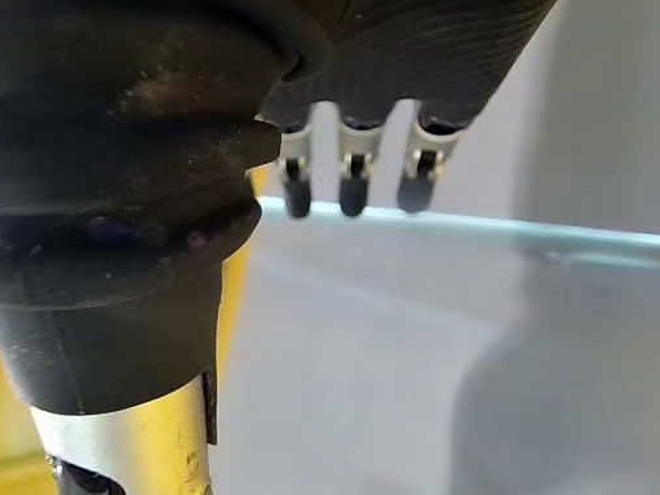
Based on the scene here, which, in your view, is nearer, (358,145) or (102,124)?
(102,124)

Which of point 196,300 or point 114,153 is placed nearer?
point 114,153

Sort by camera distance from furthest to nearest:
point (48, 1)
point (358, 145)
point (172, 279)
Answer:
point (358, 145) → point (172, 279) → point (48, 1)

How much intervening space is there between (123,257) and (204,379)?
3.6cm

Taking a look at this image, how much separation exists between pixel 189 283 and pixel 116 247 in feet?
0.045

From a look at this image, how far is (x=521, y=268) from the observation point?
78.4 centimetres

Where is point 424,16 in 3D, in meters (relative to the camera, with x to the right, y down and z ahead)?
(0.016, -0.039, 0.067)

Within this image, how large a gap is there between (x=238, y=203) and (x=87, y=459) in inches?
2.29

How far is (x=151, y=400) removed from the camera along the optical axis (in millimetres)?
71

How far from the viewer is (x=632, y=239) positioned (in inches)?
27.96

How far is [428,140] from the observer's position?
0.137 m

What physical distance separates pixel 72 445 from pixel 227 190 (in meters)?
0.057

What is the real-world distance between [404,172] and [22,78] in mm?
135

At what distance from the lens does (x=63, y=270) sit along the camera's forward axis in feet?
0.168

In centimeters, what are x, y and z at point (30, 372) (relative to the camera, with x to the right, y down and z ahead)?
(-4.9, 2.1, 6.1)

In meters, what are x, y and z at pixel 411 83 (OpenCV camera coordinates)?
(0.019, -0.038, 0.092)

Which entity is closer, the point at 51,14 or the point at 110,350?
the point at 51,14

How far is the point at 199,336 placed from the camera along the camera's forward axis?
0.240 ft

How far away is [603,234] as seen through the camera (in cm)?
73.1

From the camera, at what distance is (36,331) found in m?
0.057

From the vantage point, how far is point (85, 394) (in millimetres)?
66

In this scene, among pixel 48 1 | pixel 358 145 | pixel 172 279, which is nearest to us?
pixel 48 1
